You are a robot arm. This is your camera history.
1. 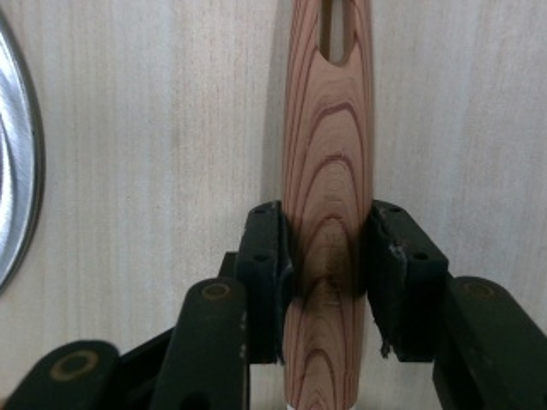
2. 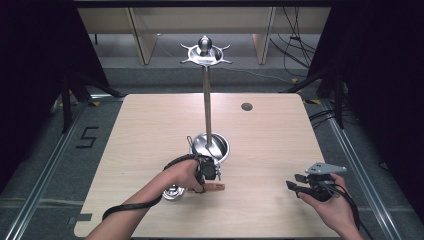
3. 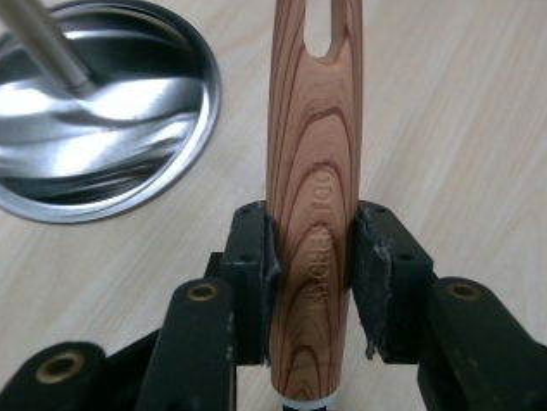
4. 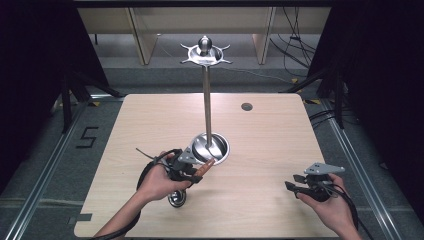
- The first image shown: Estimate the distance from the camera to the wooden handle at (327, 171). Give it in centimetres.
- Estimated at 8.7 centimetres.
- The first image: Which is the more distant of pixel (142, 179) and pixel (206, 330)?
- Pixel (142, 179) sits farther back.
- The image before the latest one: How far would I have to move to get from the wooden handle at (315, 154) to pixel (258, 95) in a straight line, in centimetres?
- My estimate is 13.5 centimetres.
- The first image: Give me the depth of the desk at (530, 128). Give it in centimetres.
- Roughly 10.4 centimetres from the viewpoint.
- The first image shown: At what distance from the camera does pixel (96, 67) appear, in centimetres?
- 10.8 centimetres or so.
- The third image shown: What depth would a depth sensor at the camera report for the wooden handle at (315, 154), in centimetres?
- Roughly 8.8 centimetres.
